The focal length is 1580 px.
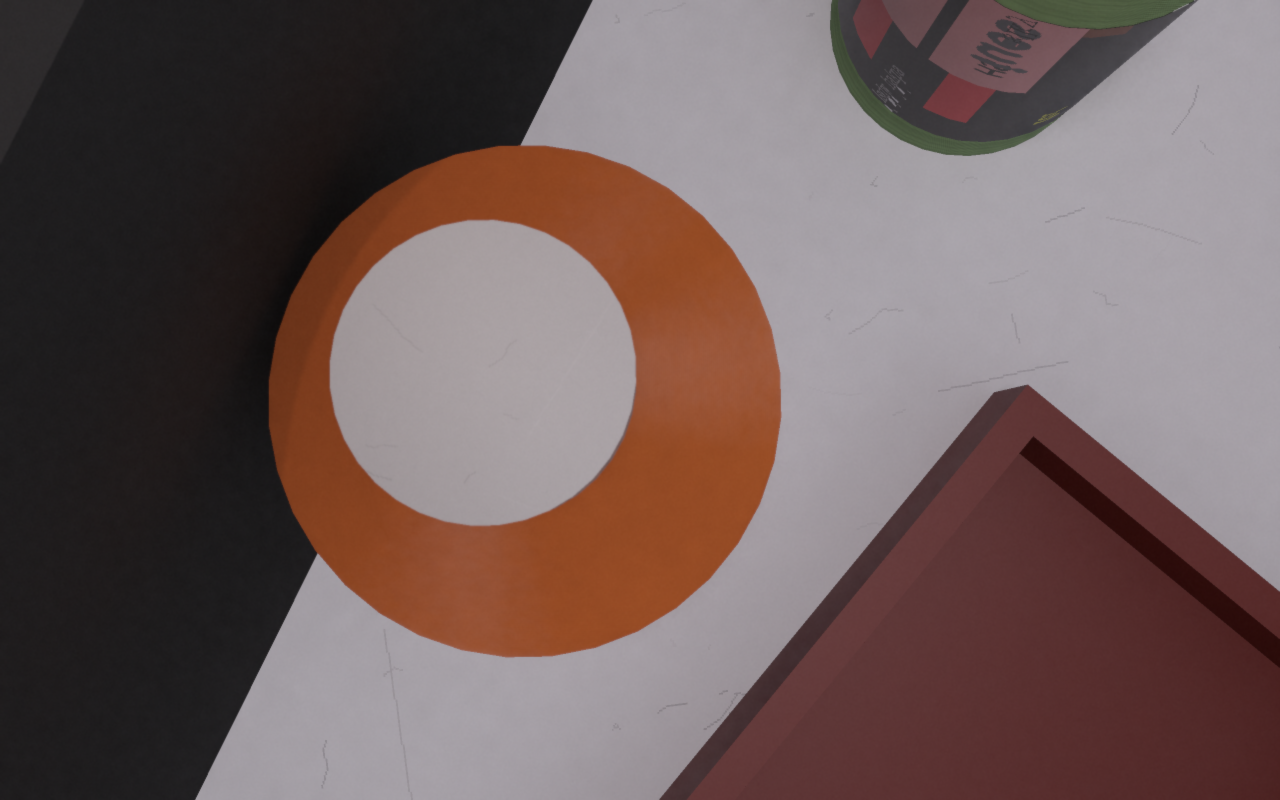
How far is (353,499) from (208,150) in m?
0.048

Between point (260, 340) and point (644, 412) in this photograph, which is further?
point (260, 340)

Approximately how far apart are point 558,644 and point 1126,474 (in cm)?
14.9

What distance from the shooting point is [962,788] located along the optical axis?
1.097 feet

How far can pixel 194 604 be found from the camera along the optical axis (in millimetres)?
252

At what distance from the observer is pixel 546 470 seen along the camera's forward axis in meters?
0.155

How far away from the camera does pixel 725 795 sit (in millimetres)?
308

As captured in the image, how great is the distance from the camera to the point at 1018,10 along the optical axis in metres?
0.245

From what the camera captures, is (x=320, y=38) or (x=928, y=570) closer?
(x=320, y=38)

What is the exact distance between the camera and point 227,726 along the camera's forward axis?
0.333 meters

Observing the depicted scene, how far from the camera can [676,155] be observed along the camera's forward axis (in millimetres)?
344

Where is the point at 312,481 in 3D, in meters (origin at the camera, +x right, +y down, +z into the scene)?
(-0.041, 0.010, 0.201)

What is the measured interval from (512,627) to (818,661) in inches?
4.74

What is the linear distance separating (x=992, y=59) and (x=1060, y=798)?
0.158 meters

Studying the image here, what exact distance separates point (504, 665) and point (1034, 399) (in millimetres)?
124

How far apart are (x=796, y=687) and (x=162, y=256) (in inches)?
7.05

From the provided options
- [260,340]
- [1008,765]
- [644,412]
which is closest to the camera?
[644,412]

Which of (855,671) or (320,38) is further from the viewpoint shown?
(855,671)

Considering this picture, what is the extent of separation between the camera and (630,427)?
17.8 centimetres

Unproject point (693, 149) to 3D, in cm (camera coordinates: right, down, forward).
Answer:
(1.2, -5.4, 34.4)

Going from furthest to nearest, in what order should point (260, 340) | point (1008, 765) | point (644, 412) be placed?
point (1008, 765), point (260, 340), point (644, 412)

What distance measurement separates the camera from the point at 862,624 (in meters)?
0.309

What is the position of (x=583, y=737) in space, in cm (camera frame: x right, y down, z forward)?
(-1.2, 7.2, 33.8)
